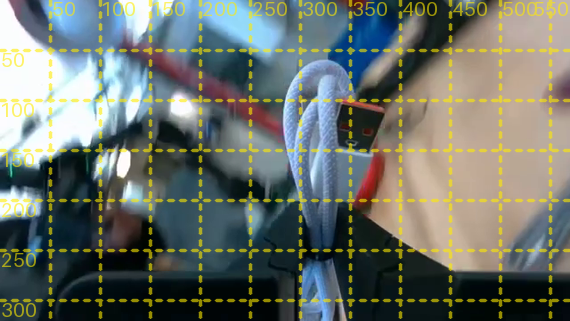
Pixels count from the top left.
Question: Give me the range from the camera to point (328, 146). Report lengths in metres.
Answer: Approximately 0.077 meters.

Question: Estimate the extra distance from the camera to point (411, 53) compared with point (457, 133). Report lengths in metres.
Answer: Something like 0.154 meters.

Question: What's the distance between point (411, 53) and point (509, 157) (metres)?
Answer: ~0.312 meters

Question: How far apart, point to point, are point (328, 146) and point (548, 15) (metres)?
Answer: That's roughly 0.461 meters.

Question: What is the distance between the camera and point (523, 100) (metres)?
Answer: Close to 0.338 meters.

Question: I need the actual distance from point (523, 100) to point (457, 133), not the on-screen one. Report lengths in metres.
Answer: The distance is about 0.083 meters.

